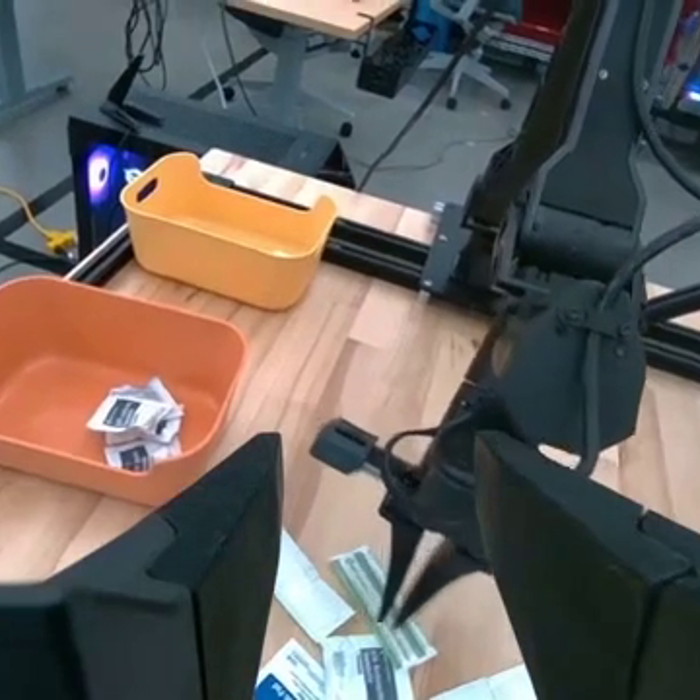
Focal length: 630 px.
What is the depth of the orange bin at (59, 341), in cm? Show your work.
Physical span ≈ 15.3 cm
Edge pixels: (52, 479), (102, 291)
Span in pixels = √((102 - 52)² + (479 - 291)²) = 195 px
Depth = focal length × physical span / span in pixels = 630 × 15.3 / 195 = 49.4 cm
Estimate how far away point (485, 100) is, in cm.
373.8
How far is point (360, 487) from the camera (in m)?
0.504
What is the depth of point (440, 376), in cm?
61.8
